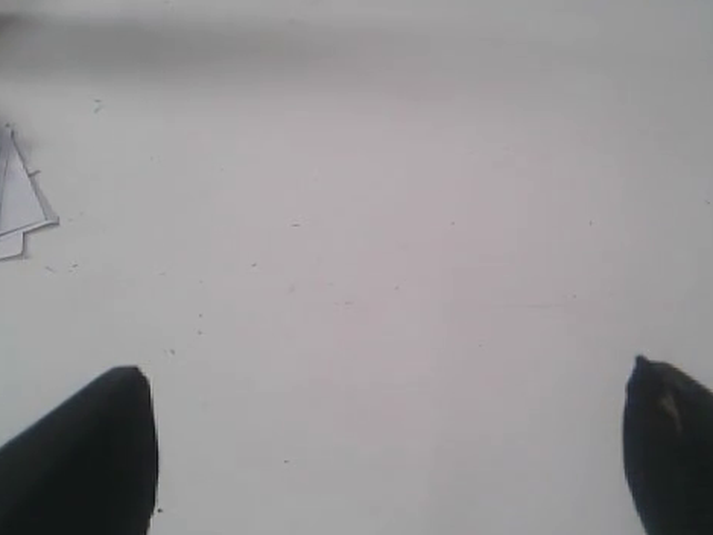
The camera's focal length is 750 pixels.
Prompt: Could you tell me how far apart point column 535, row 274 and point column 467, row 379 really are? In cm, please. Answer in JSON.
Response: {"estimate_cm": 7.2}

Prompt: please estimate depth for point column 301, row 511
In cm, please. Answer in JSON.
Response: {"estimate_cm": 24.5}

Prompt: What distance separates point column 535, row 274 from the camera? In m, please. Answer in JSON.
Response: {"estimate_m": 0.333}

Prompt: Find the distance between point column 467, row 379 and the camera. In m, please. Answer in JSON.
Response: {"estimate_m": 0.287}

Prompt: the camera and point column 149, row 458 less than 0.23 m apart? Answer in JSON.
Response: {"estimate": true}

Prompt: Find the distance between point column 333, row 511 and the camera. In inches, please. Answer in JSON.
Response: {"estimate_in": 9.6}

